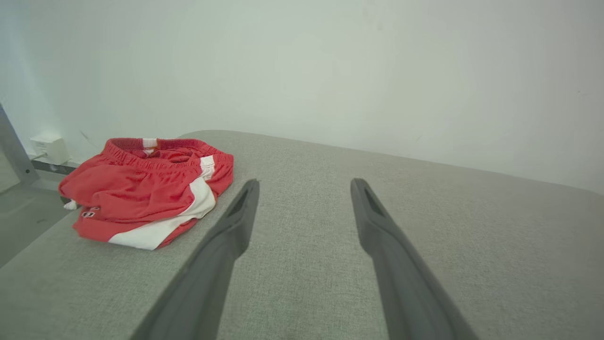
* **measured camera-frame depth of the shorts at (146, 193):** 10.4in
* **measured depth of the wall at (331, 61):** 21.7in
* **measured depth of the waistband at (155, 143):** 14.0in
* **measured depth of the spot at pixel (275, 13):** 20.2in
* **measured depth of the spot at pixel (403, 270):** 2.5in
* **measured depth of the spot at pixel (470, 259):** 10.0in
